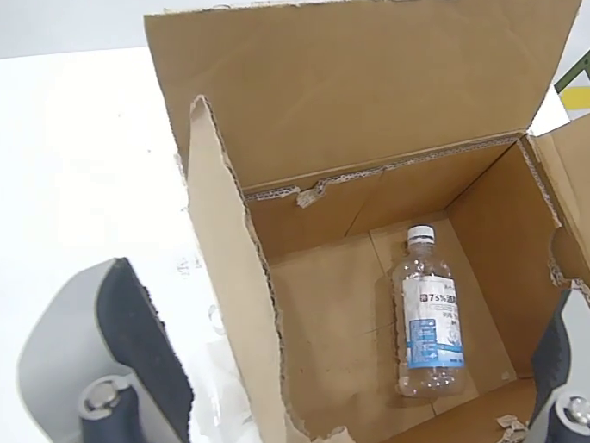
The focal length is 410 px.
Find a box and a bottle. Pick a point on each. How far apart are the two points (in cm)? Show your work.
Box: at (333, 126), depth ≈ 28.3 cm
Bottle: at (429, 334), depth ≈ 39.6 cm
Difference in the image plane ≈ 18.2 cm
Depth difference = 39.6 - 28.3 = 11.3 cm
Distance = √(difference in the image plane² + depth difference²) = √(18.2² + 11.3²) = 21.4 cm
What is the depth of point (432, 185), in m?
0.423
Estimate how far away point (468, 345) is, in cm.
47.7
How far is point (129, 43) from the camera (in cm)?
113.2
